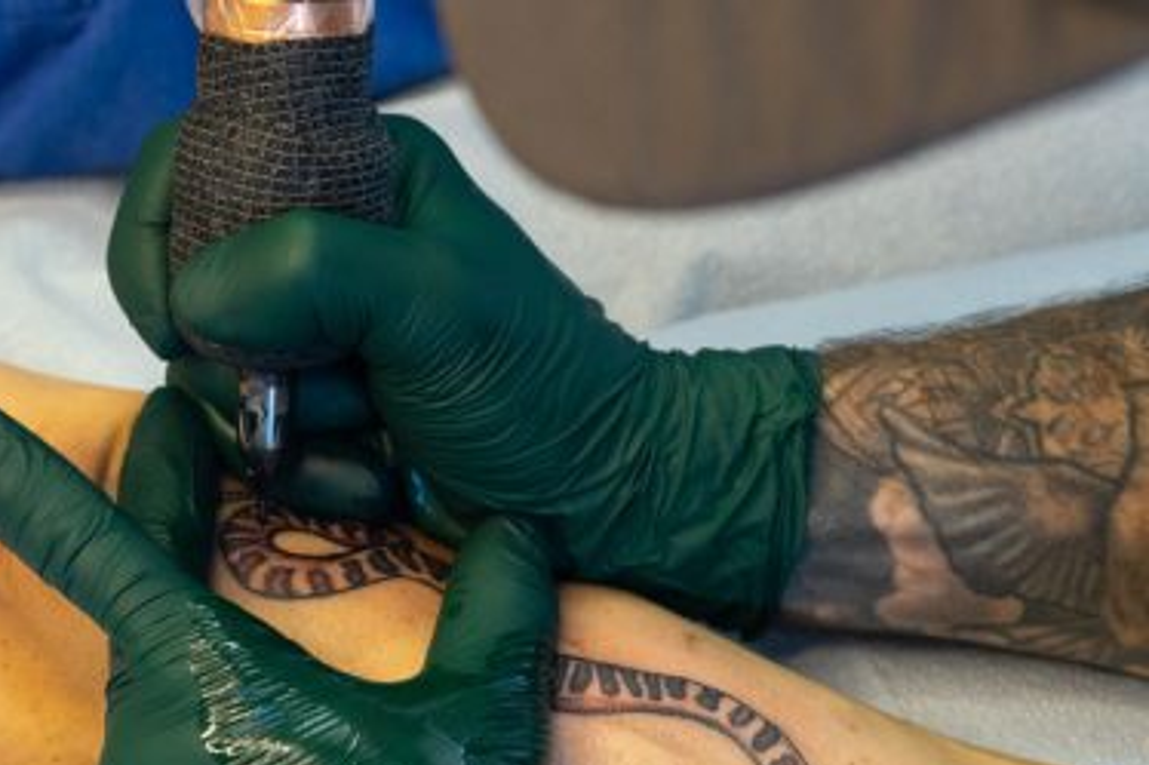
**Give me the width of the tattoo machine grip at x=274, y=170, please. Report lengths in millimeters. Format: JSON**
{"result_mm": 49}

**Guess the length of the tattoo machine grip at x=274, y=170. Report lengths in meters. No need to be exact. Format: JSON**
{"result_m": 0.11}

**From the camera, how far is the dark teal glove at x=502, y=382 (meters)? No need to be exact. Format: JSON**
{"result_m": 0.68}

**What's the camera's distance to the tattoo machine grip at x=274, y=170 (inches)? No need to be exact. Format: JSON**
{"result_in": 25}

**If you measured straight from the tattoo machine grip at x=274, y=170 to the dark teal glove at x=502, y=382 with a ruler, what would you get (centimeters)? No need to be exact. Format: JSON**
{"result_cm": 9}

